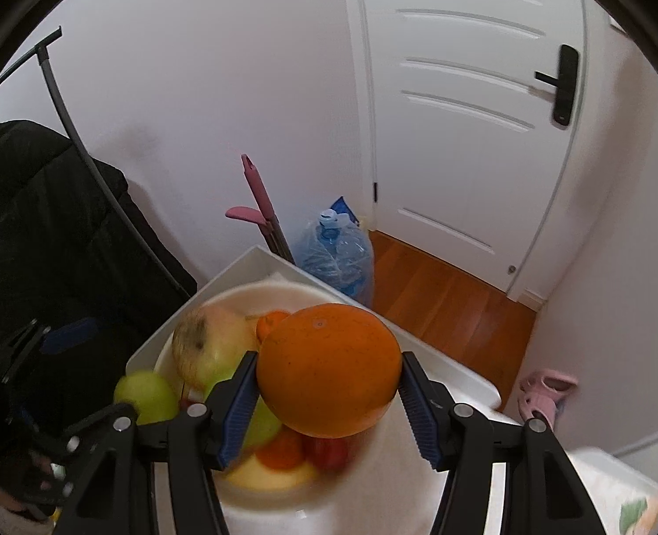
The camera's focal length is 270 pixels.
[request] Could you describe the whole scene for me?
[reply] A black two-fingered gripper holds an orange fruit above a bowl of mixed fruit on a white surface. Behind it are a white door with a black handle, a wooden floor and a clear plastic bag near the wall. Black padded fabric is on the left, and a pink shoe is on the right.
[request] What is the distance between the camera and point (519, 257)?
[reply] The camera is 35.7 in from point (519, 257).
[request] Give me the range from the camera to the bowl seen at (265, 501).
[reply] The depth is 5.1 in.
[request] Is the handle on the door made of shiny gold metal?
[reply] No, the door handle is black.
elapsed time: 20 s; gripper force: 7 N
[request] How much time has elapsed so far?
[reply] So far, 20 seconds have elapsed.
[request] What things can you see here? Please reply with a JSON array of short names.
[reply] ["orange fruit", "black gripper", "bowl of fruit", "green fruit", "white door", "black door handle", "plastic bag", "pink shoe", "wooden floor", "black padded fabric"]
